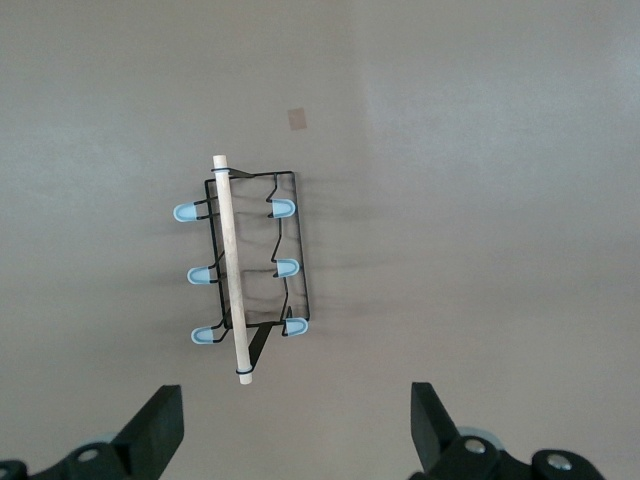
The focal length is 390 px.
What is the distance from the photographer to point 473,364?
1.993 ft

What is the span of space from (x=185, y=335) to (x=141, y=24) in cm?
45.7

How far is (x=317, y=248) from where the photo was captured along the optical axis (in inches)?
22.96

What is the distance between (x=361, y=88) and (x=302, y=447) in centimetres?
56.5

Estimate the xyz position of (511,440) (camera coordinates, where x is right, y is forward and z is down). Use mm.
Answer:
(307, 625, 319)

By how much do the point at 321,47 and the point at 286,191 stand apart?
20.8 cm

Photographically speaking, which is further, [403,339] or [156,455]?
[403,339]

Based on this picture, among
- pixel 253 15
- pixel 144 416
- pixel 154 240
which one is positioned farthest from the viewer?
pixel 154 240

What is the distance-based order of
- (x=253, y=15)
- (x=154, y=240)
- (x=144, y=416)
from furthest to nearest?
(x=154, y=240) > (x=253, y=15) > (x=144, y=416)

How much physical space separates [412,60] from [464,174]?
0.18 m

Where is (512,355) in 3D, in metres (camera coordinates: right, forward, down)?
(0.298, 0.606, 0.175)

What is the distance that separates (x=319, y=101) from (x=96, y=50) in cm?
32.3

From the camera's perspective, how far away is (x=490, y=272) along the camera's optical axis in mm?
588

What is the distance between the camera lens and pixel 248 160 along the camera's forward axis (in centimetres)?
56.5

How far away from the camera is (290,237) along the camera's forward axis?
581 millimetres

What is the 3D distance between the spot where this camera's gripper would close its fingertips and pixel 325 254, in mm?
423

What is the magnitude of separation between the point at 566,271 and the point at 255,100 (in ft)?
1.74

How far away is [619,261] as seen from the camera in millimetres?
585

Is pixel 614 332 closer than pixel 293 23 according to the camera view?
No

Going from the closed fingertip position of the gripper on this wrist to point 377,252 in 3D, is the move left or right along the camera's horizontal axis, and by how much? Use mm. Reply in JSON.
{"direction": "right", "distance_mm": 92}

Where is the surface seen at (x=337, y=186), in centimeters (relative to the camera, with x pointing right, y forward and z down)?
(2.1, 57.1, -8.5)

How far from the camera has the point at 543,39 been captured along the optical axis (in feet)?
1.78

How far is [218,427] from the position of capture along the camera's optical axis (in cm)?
62.2

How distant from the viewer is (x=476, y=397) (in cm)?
61.5

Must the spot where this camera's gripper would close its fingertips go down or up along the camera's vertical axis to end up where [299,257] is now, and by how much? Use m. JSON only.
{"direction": "up", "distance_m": 0.042}

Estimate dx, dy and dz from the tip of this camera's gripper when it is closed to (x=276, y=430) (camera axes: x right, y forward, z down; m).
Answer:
(-0.065, 0.459, 0.238)

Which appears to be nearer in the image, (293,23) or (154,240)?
(293,23)
